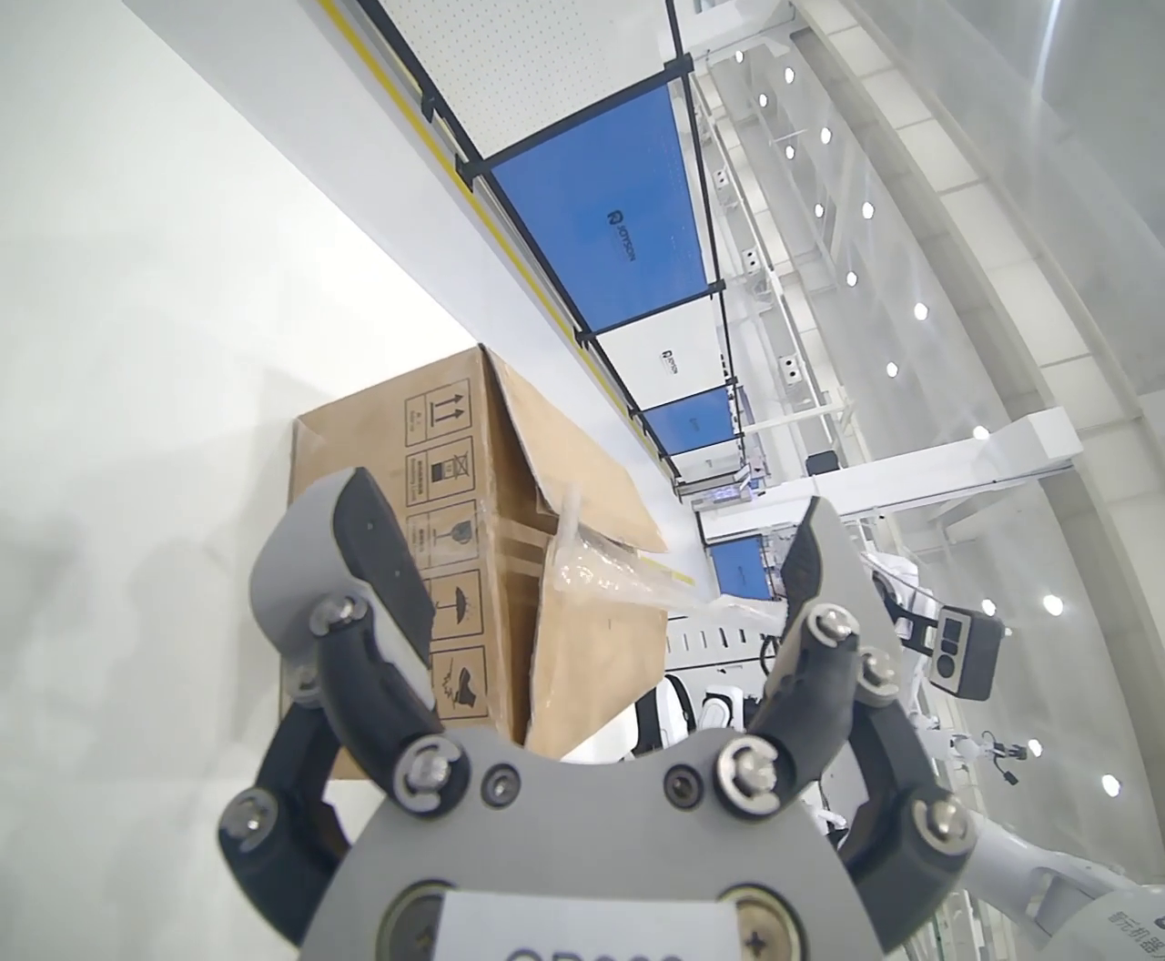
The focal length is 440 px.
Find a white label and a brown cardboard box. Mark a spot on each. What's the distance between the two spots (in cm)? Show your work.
White label: pixel (479, 925), depth ≈ 4.7 cm
Brown cardboard box: pixel (467, 451), depth ≈ 24.6 cm
Gap across the image ≈ 9.0 cm
Depth gap = 24.6 − 4.7 = 19.9 cm
Distance = √(gap across the image² + depth gap²) = √(9.0² + 19.9²) = 21.8 cm
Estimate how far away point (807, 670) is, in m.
0.07
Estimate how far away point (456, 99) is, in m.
1.83
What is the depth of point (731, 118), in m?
7.56
